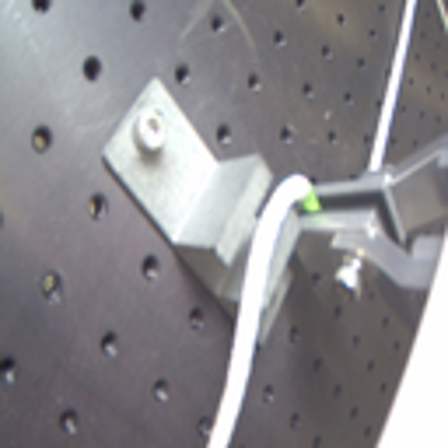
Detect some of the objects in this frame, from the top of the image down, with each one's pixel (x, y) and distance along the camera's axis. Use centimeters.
silver metal bolt: [148, 131], 11.9 cm
silver metal bracket: [204, 208], 12.6 cm

